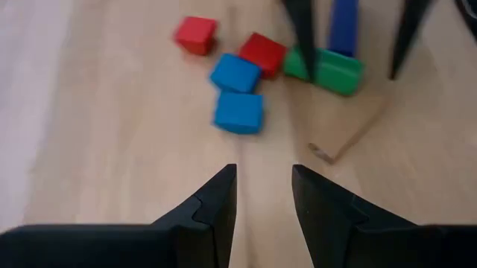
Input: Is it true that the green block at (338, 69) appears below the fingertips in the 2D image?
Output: No.
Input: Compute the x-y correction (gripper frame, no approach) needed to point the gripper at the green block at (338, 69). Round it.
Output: Right by 0.07 metres, up by 0.04 metres.
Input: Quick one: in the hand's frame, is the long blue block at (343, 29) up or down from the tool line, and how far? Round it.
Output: Up by 0.07 metres.
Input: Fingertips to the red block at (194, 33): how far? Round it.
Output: About 0.18 metres.
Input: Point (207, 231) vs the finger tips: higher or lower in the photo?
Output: Lower.
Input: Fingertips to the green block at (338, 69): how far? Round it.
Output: About 0.14 metres.
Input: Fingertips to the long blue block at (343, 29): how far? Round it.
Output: About 0.19 metres.
